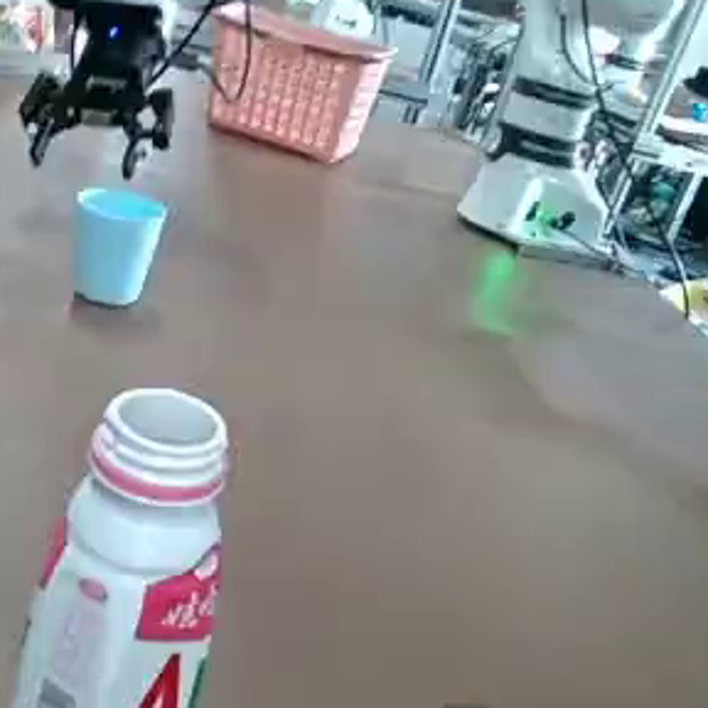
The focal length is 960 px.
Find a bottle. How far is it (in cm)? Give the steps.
Location: (119, 657)
Endpoints: (25, 629), (204, 674)
Size in pixels = sqrt((204 - 25)^2 + (674 - 629)^2) = 185 px
Real size: about 5.9 cm
Depth = focal length * real size / size in pixels = 960 * 5.9 / 185 = 30.6 cm
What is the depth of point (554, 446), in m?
0.783
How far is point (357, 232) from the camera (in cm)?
119.7
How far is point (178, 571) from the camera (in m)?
0.283
